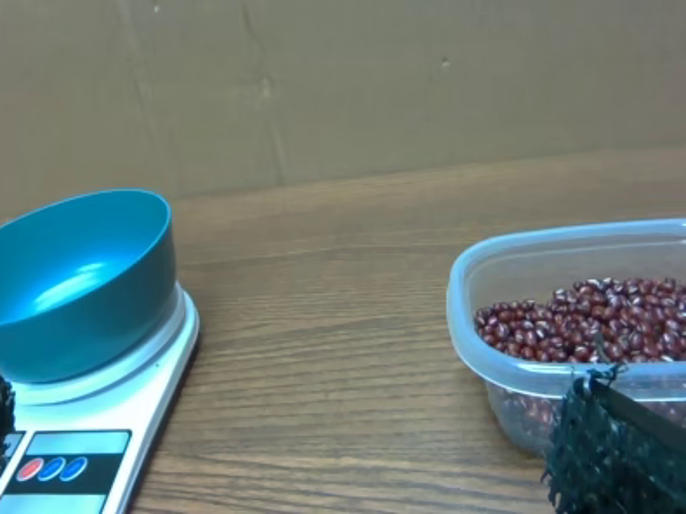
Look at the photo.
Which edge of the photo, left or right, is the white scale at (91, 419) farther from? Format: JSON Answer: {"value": "right"}
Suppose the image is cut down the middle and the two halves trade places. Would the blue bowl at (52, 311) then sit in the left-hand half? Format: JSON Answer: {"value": "no"}
